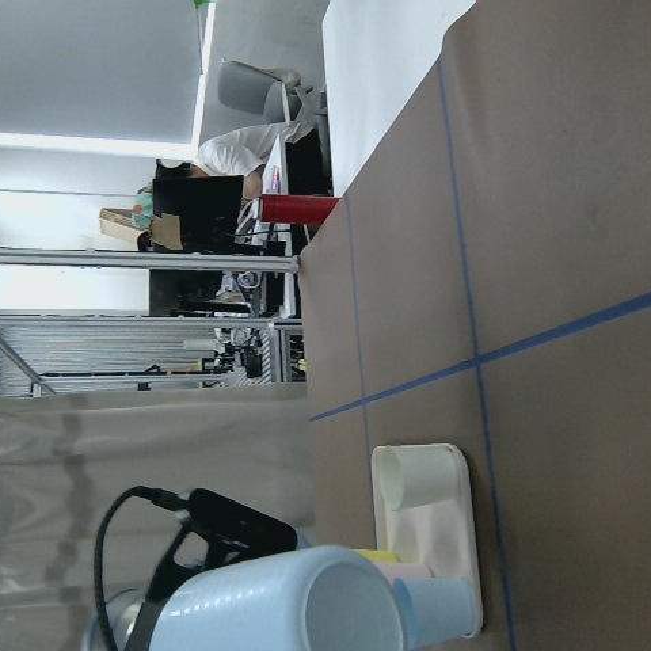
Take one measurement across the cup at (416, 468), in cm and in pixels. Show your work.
Actual size ≈ 7.2 cm
Edge pixels: (412, 445), (423, 504)
Size in the image = √((423 - 412)² + (504 - 445)²) = 60 px
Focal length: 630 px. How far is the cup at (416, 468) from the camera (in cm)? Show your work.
Depth = focal length × actual size / size in the image = 630 × 7.2 / 60 = 75.6 cm
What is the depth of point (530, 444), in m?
0.62
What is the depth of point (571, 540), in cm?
55.9
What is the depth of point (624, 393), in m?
0.50
